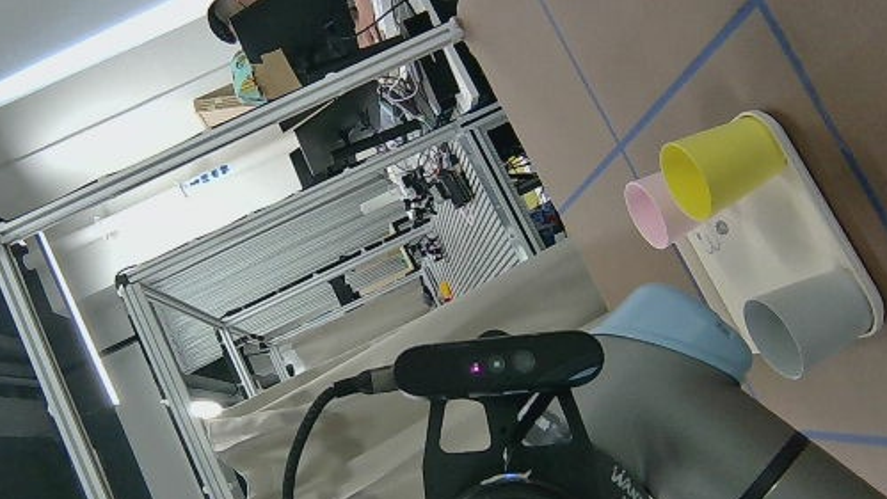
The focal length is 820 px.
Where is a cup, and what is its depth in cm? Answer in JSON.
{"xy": [717, 166], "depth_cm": 69.2}
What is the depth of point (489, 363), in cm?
37.1
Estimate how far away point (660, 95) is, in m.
0.88
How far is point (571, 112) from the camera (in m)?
1.16
